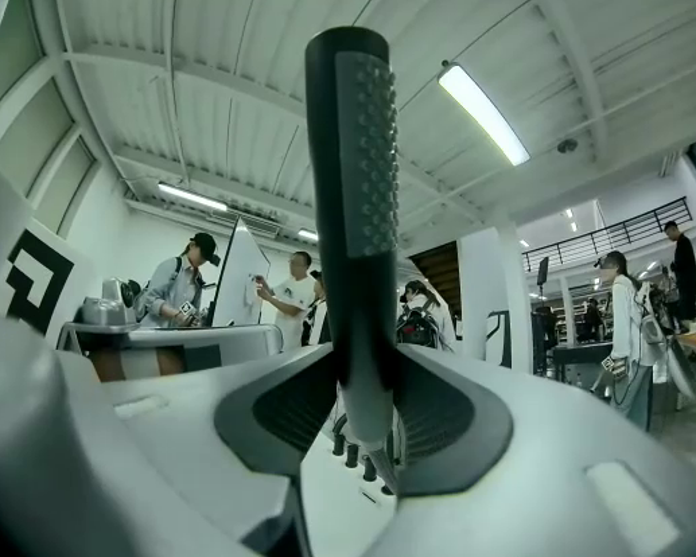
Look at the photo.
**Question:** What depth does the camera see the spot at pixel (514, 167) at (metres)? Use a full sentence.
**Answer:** From the viewpoint of this photo, the spot at pixel (514, 167) is 1.639 metres away.

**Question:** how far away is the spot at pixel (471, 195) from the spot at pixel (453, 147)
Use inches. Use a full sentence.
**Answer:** The spot at pixel (471, 195) lies at a distance from the spot at pixel (453, 147) of about 38.4 inches.

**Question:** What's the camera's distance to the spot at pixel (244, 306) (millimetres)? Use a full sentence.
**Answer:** Looking through the camera, the spot at pixel (244, 306) is about 1623 millimetres away.

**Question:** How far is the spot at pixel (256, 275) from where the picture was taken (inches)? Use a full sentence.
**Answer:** From the viewpoint of this photo, the spot at pixel (256, 275) is 73.8 inches away.

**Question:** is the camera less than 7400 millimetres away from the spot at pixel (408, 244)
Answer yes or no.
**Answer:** Yes.

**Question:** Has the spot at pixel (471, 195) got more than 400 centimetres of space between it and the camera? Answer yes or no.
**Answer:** No.

